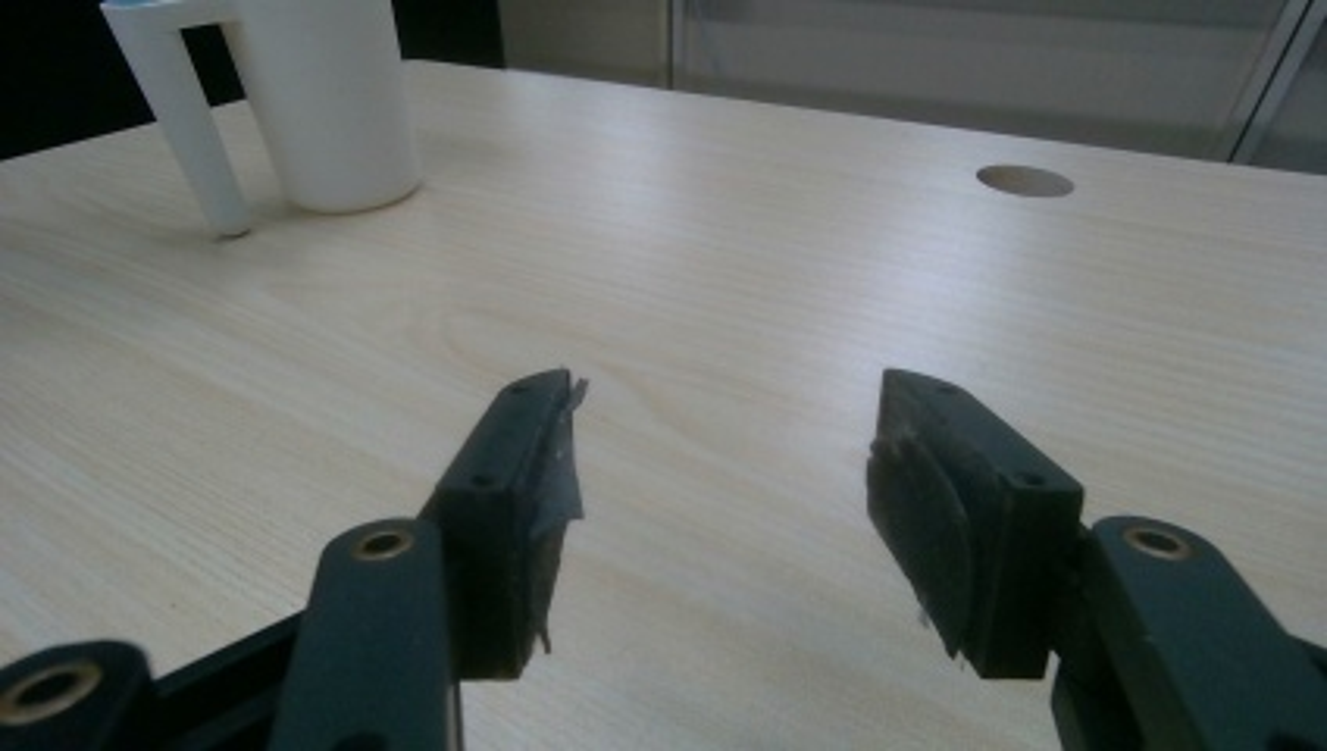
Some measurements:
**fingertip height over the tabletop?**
About 0.065 metres

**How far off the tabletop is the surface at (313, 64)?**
About 0.072 metres

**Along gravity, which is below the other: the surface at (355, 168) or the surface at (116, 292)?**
The surface at (116, 292)

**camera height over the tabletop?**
About 0.137 metres

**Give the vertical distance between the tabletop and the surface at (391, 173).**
About 0.016 metres

